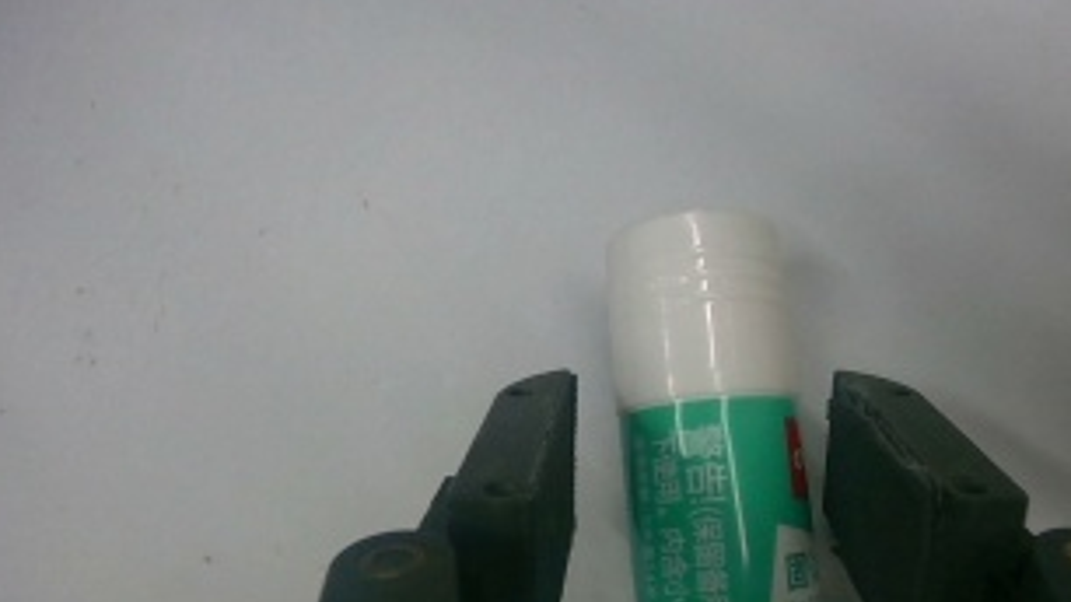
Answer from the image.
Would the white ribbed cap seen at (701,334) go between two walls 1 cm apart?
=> no
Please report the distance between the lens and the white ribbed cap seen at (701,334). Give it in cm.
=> 9.8
